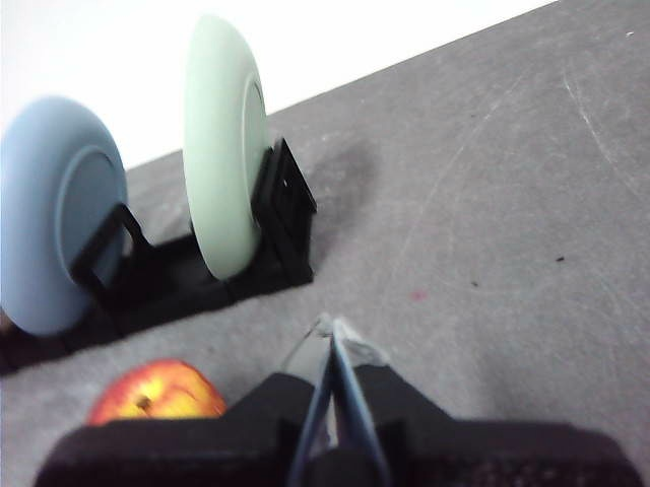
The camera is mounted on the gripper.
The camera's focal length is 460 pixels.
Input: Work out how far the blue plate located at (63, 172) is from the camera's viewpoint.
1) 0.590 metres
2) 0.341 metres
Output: 2) 0.341 metres
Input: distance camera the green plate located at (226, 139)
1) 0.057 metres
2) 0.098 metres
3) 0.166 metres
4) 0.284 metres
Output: 4) 0.284 metres
